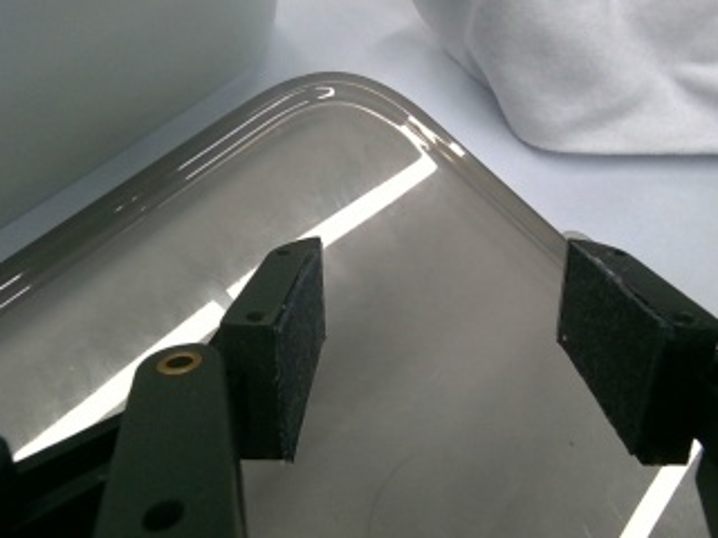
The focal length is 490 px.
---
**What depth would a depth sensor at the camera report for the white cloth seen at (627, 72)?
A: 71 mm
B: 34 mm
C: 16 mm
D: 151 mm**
D: 151 mm

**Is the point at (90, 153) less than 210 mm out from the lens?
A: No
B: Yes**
B: Yes

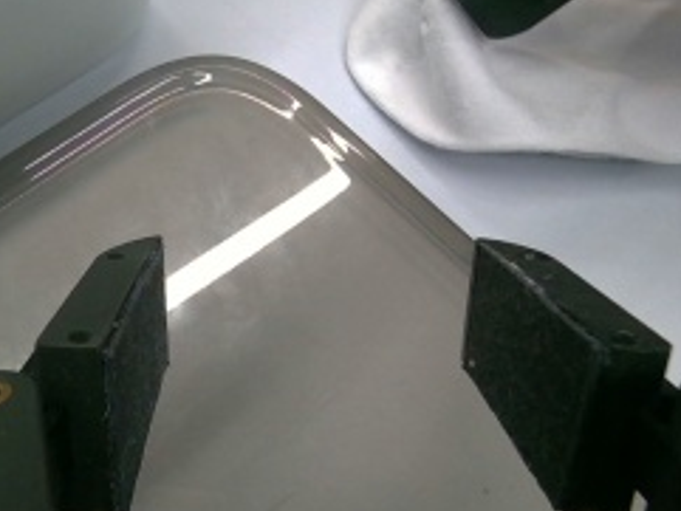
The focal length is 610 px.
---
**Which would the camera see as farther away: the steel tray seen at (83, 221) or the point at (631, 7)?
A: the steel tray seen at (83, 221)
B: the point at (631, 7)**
B: the point at (631, 7)

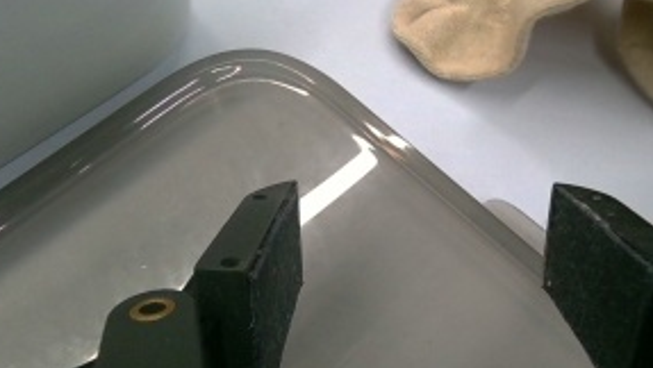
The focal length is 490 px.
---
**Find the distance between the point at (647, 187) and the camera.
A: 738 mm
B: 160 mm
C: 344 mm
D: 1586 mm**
B: 160 mm

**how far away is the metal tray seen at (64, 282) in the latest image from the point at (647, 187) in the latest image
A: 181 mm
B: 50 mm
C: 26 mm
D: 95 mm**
A: 181 mm

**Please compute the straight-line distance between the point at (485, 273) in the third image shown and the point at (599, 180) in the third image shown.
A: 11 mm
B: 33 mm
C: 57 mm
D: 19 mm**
C: 57 mm

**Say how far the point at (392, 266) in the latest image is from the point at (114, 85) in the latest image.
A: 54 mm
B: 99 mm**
B: 99 mm

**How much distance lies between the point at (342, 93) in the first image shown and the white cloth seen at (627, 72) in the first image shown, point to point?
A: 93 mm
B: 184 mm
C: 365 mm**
A: 93 mm

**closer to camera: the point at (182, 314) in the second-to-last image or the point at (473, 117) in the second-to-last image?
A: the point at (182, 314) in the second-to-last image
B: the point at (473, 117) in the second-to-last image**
A: the point at (182, 314) in the second-to-last image

